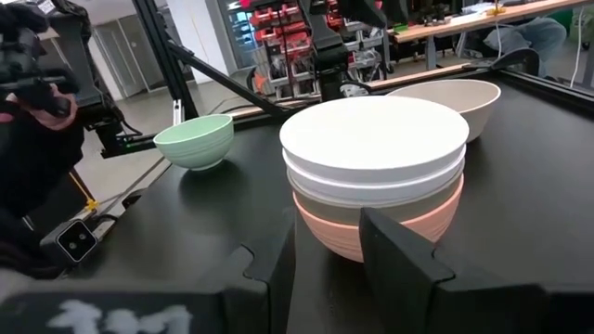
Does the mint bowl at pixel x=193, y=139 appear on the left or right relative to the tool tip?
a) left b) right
a)

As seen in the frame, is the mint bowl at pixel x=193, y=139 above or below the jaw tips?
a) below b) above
b)

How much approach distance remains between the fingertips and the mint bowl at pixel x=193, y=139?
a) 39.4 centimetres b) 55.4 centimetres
a)

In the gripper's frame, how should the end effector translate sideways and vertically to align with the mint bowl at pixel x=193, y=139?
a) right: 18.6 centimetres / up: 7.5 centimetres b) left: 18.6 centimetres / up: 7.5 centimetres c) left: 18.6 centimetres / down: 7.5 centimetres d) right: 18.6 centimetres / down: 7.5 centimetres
c)

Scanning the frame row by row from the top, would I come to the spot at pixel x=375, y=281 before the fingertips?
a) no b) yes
a)

